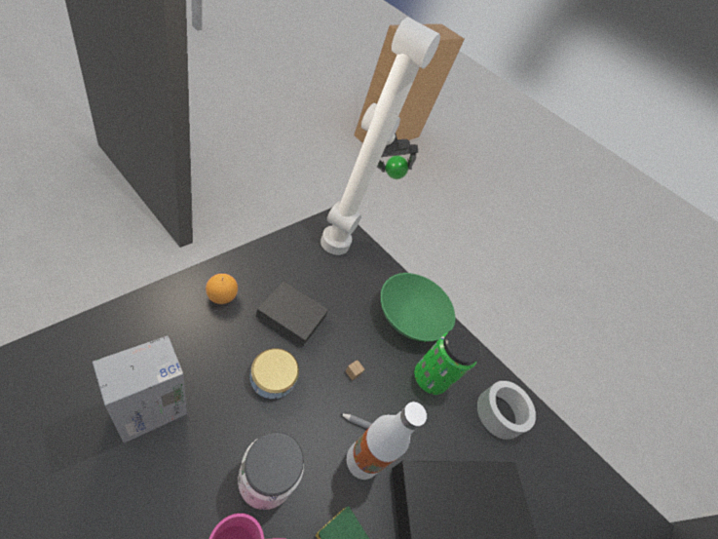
Q1. How far is the can at pixel (274,373) from where the picture was taken?
1: 122.9cm
2: 69.2cm
A1. 2

Q2. How far off is the can at pixel (274,373) from the jar at pixel (447,361)?
1: 31.2cm
2: 6.6cm
3: 14.4cm
A2. 1

Q3. In this picture, how far from the camera is pixel (472,200)?
1: 271.0cm
2: 59.5cm
3: 127.0cm
A3. 1

Q4. What's the camera depth reading for pixel (486,398)?
1: 21.9cm
2: 41.6cm
3: 149.3cm
4: 78.8cm
A4. 4

Q5. Give me the range from the camera to the jar at pixel (447,361).
1: 35.7cm
2: 70.7cm
A5. 2

